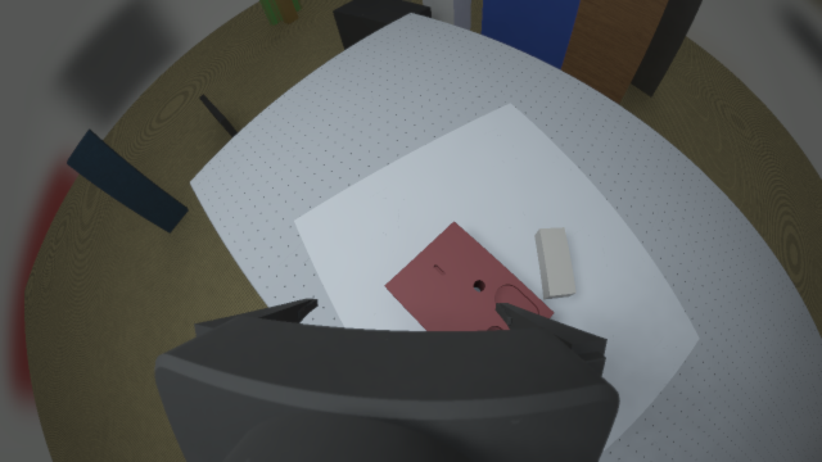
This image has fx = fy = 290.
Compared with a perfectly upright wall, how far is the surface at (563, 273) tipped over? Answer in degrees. approx. 90°
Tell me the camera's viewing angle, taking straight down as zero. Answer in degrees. approx. 24°
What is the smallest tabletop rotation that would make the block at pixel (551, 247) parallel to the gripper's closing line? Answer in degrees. approx. 88°
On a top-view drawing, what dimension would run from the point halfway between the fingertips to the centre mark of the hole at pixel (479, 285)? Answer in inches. approx. 2.6 inches
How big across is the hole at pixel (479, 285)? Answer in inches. approx. 0.5 inches
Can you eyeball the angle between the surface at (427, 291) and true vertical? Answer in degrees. approx. 90°
